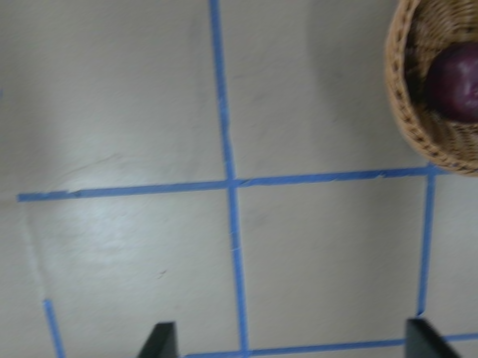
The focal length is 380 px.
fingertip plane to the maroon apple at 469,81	187 millimetres
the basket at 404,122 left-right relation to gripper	right
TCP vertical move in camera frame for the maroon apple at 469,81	up
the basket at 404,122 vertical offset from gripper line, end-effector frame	up 103 millimetres
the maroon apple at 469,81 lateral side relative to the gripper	right
